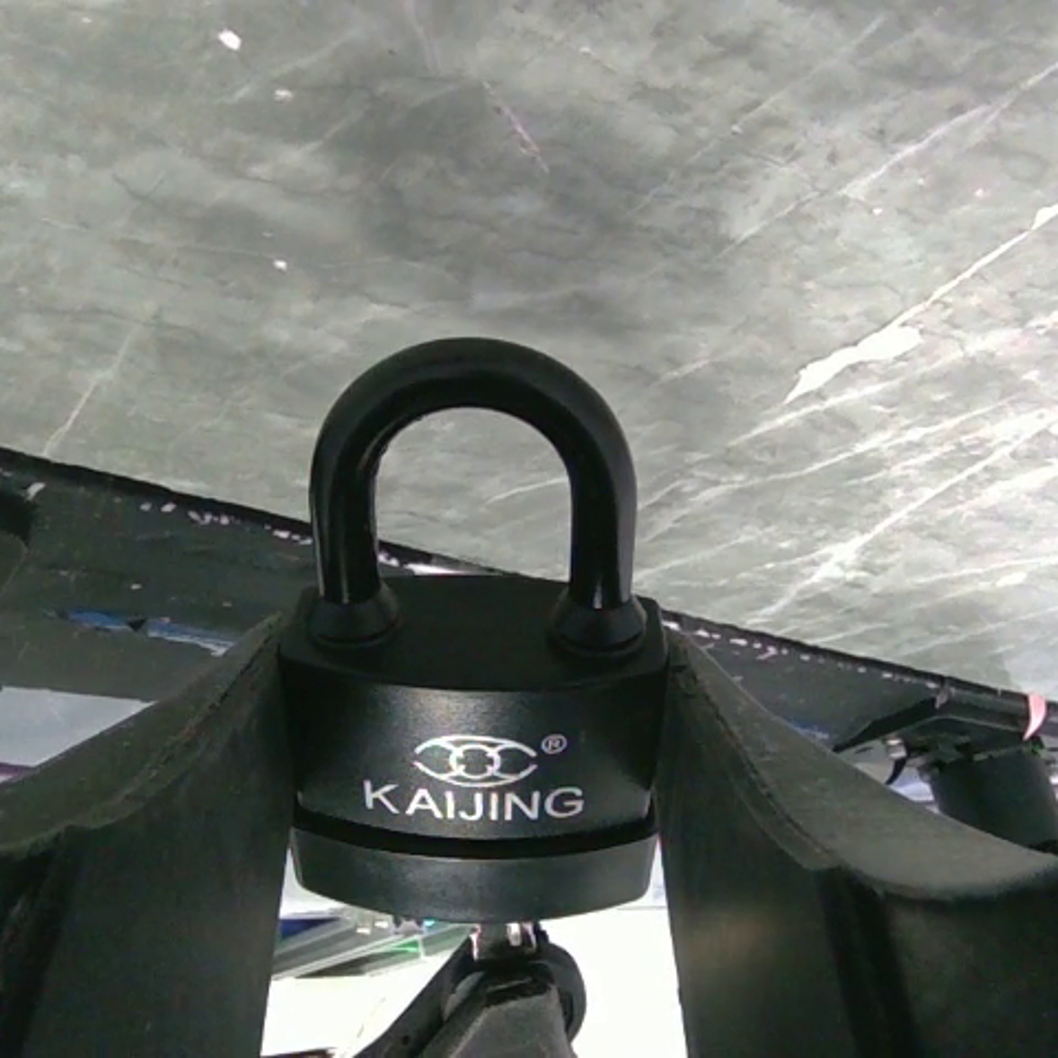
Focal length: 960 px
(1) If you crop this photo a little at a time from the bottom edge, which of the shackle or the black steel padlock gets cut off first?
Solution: the black steel padlock
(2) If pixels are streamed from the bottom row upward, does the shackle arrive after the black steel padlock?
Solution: yes
